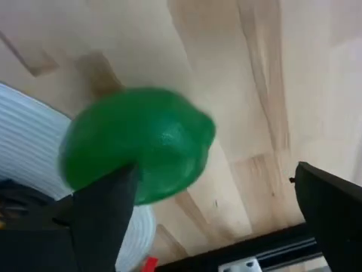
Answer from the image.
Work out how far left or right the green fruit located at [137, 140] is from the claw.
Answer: For the green fruit located at [137, 140]: 4 centimetres left.
